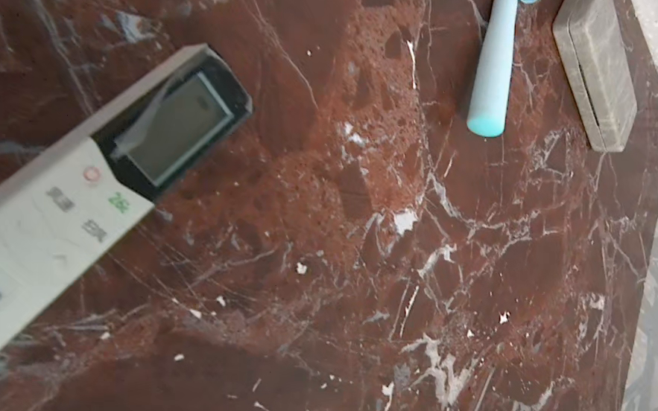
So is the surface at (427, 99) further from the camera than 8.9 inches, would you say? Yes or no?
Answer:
Yes.
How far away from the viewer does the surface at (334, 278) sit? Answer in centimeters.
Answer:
I'd say 28.2 centimeters.
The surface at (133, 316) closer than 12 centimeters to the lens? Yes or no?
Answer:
No.
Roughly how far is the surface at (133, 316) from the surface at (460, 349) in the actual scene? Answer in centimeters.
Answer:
About 23.4 centimeters.
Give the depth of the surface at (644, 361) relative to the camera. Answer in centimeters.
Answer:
Close to 68.5 centimeters.
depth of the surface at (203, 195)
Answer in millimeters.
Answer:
Estimated at 232 millimeters.
